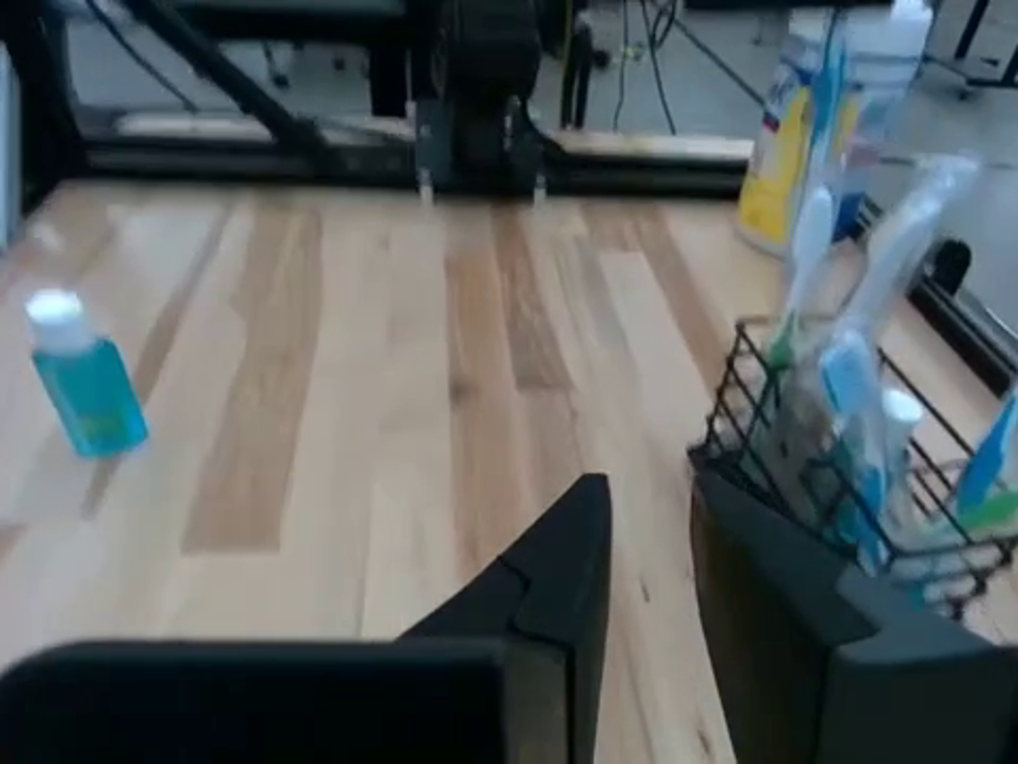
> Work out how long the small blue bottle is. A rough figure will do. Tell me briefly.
9 cm.
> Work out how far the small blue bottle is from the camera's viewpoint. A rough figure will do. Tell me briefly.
Approximately 34 cm.
